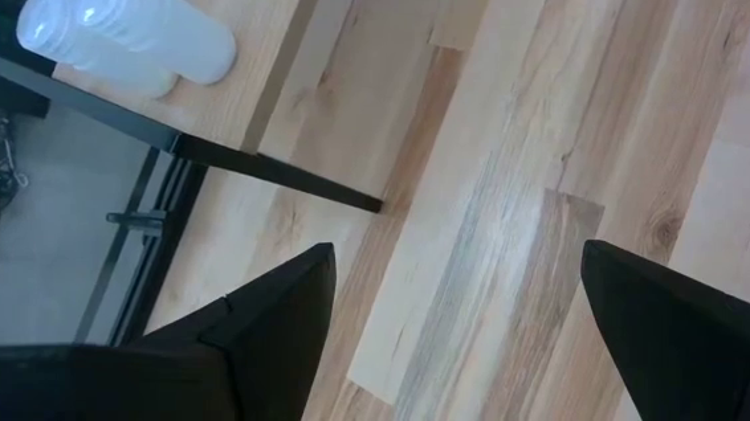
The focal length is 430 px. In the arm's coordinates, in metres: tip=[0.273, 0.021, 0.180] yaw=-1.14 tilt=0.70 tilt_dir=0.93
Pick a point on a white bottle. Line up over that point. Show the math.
White bottle: at (51, 35)
Where the gripper would land: (544, 283)
Offset right in the picture ≈ -0.183 m
Offset up in the picture ≈ 0.105 m
Picture right, in the arm's axes = (cos(yaw), sin(yaw)) = (cos(-1.14), sin(-1.14)) = (0.418, -0.909)
Picture up, in the arm's axes = (-sin(yaw), cos(yaw)) = (0.909, 0.418)
Move = offset right · picture right + offset up · picture up = -0.183 · (0.418, -0.909) + 0.105 · (0.909, 0.418) = (0.019, 0.210) m
Target = tip + move = (0.273, 0.021) + (0.019, 0.210) = (0.292, 0.231) m
Length of the move = √(0.019² + 0.210²) = 0.211 m
Lined up before the move (within 0.02 m)? 0.211 ≥ 0.02, so no
